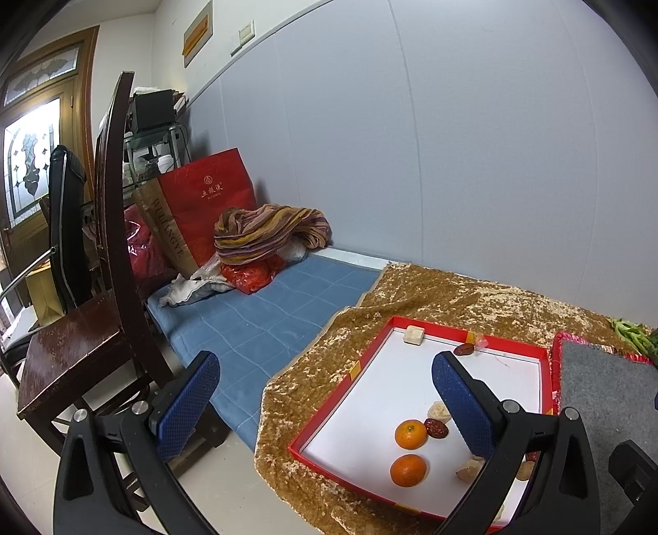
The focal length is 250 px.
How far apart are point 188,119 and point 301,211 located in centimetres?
101.7

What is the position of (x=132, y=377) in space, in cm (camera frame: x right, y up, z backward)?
(-72.7, -35.9, -69.5)

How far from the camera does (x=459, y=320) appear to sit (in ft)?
1.259

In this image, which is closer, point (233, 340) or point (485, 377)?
point (485, 377)

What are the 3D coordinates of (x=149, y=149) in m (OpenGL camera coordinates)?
(-1.173, 0.865, -1.211)

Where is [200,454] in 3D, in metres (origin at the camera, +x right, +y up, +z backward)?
(-0.426, -0.578, -0.634)

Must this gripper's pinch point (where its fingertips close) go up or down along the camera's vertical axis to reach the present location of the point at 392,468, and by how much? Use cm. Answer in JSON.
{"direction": "down", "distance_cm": 13.8}

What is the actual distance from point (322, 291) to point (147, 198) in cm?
52.3

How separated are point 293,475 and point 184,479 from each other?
69.7cm

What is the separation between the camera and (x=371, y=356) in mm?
348

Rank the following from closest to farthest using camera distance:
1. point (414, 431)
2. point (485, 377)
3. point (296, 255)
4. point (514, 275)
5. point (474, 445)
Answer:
point (474, 445) → point (414, 431) → point (485, 377) → point (514, 275) → point (296, 255)

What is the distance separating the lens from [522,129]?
297 mm

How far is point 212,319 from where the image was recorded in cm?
49.3

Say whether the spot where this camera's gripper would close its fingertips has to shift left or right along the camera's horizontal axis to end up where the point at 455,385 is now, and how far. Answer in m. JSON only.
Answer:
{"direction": "right", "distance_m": 0.052}

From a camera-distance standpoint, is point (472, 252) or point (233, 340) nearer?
point (233, 340)

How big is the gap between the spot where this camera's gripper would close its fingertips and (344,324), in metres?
0.300

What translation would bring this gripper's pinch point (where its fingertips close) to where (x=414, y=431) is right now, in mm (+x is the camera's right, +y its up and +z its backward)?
(87, -116, -83)

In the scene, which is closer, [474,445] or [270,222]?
[474,445]

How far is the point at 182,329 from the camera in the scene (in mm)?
465

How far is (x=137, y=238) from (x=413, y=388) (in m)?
0.784

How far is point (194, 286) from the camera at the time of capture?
56.9 centimetres

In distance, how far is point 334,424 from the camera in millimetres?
264

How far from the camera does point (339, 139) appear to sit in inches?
22.26

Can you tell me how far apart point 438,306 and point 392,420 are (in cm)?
23.8

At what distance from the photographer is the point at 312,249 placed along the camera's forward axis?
0.730m

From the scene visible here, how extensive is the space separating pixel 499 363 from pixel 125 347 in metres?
0.630

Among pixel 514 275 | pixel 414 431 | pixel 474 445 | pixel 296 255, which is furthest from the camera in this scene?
pixel 296 255
